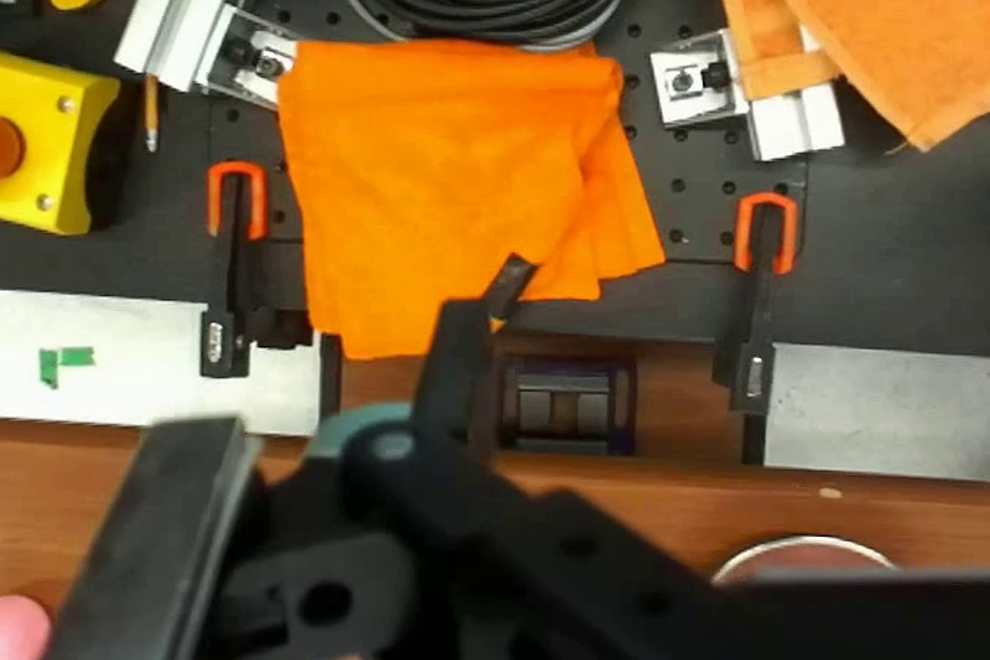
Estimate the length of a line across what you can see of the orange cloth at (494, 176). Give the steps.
True size ≈ 16.5 cm
Opposite edges: (301, 207), (632, 155)
Size in pixels = √((632 − 301)² + (207 − 155)²) = 335 px
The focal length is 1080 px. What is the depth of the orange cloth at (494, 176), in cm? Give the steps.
Distance = focal length × true size / size in pixels = 1080 × 16.5 / 335 = 53.2 cm
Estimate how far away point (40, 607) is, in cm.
57.6
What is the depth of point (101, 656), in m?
0.085
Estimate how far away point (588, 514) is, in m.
0.095
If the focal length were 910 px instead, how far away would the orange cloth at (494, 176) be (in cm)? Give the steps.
Distance = focal length × true size / size in pixels = 910 × 16.5 / 335 = 44.8 cm
